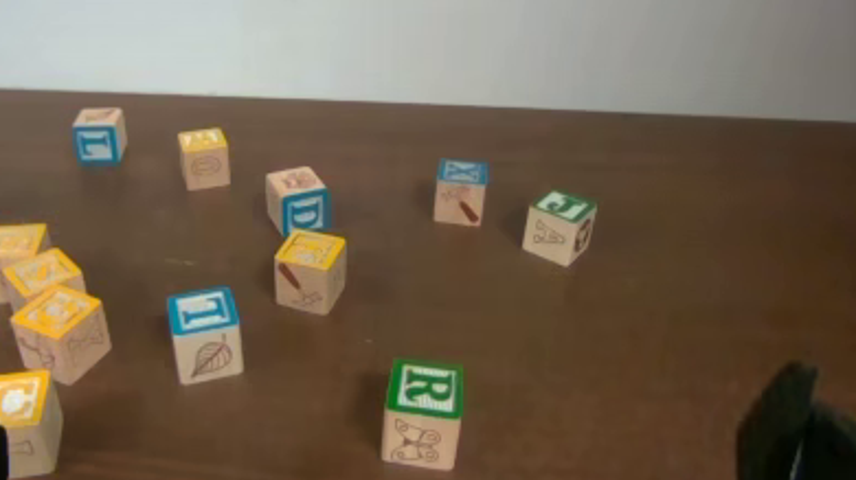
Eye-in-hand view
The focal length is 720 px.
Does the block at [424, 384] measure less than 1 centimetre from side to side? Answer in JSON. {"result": false}
